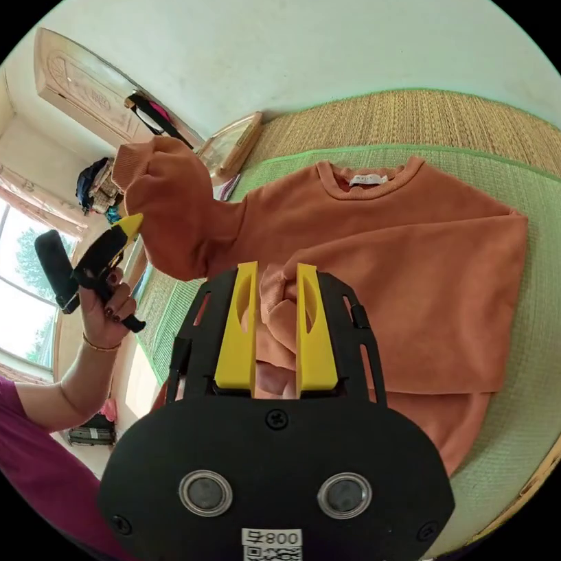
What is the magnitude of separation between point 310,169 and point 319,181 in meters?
0.040

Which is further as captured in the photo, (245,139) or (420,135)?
(245,139)

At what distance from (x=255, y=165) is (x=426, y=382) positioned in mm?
660

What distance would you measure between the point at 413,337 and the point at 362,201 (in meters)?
0.224

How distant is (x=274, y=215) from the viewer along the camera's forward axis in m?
0.397

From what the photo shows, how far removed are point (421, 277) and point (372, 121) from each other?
40.5 cm

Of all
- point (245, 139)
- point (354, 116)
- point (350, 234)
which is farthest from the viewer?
point (245, 139)

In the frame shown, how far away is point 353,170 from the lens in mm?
328

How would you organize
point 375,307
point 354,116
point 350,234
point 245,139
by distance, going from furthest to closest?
point 245,139, point 354,116, point 350,234, point 375,307

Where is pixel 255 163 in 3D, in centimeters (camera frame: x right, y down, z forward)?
(-7.9, -37.2, 54.0)

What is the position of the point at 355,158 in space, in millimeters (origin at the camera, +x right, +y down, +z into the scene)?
(161, -257, 340)

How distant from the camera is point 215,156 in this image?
67.7cm

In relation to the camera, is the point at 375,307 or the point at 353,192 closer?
the point at 375,307

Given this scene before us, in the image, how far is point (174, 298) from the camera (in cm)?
57.1

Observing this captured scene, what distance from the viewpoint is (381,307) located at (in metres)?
0.227

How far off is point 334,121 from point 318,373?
595 mm

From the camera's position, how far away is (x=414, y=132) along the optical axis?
0.273m

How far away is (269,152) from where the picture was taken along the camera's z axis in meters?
0.524

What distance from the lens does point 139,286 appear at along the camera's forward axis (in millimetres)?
819

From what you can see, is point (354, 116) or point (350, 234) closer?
point (350, 234)

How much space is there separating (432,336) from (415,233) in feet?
0.461

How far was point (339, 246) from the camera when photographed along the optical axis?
0.269 m

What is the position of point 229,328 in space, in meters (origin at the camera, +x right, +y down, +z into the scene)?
(-0.021, 0.020, 0.078)
